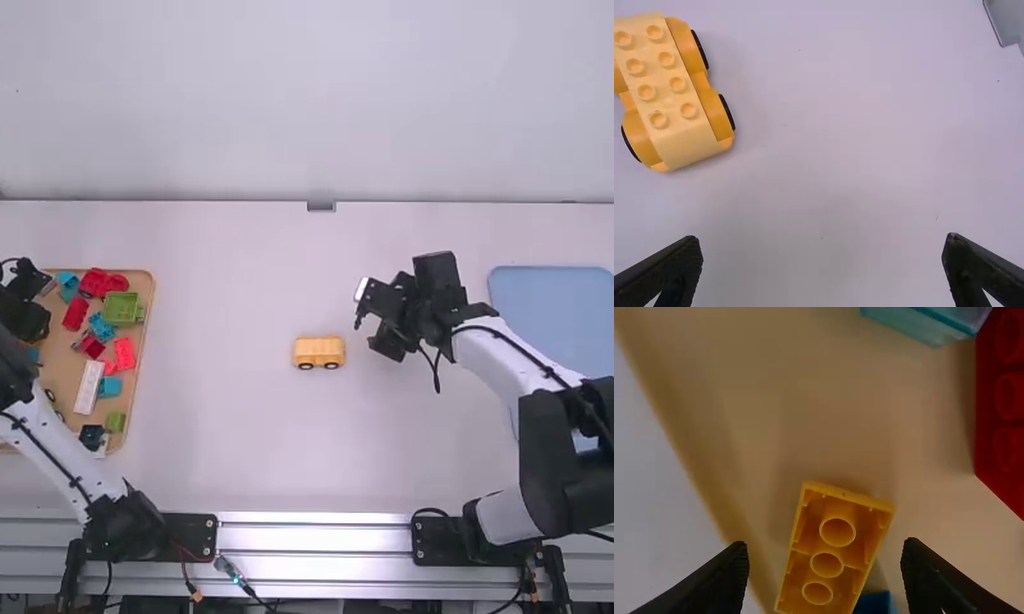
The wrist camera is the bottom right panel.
What's the approach distance from the fingertips to the translucent teal block @ (928, 320)?
Approx. 0.008 m
Where is the red block @ (1005, 429) left-right relative to the gripper fingers, and how far?
Right by 0.054 m
What is the orange-yellow block @ (835, 548)'s position relative to the fingertips, in the tool frame?
Right by 0.004 m / up by 0.001 m / forward by 0.002 m
how far to strafe and how far to raise or lower to aim at the translucent teal block @ (928, 320)
Right by 0.028 m / up by 0.078 m
In the wrist camera's image, what's the vertical gap between the red block @ (1005, 429) and the gripper's pointing direction?
Up by 0.049 m
